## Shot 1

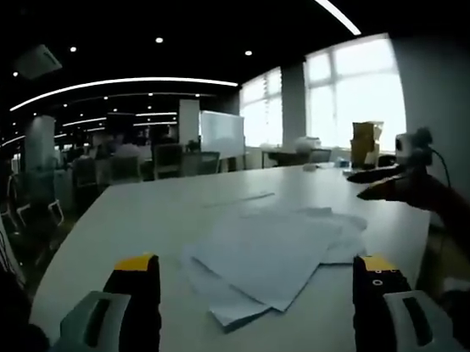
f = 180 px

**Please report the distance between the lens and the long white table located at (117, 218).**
approx. 46 cm

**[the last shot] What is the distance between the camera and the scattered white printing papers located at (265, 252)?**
approx. 31 cm

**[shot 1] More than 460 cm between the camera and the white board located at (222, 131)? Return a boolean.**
false

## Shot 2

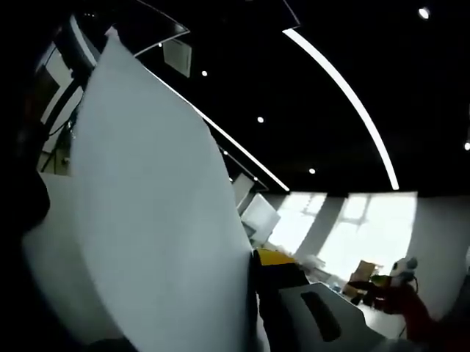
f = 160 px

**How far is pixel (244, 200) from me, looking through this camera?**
approx. 646 cm

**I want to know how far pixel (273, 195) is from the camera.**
approx. 599 cm

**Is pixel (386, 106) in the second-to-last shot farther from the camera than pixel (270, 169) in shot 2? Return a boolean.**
false

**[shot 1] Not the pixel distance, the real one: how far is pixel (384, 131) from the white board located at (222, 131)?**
approx. 223 cm

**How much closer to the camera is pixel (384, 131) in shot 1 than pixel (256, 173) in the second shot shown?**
424 cm

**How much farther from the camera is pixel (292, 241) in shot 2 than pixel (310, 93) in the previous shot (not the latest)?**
80 cm

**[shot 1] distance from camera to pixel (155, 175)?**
approx. 229 cm

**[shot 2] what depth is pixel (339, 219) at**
approx. 284 cm

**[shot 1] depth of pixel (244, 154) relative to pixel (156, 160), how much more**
approx. 52 cm

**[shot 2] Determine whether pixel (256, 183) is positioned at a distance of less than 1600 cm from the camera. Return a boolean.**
true

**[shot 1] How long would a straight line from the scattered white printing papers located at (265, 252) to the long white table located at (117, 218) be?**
approx. 45 cm

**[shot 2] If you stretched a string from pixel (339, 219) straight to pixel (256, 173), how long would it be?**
approx. 370 cm

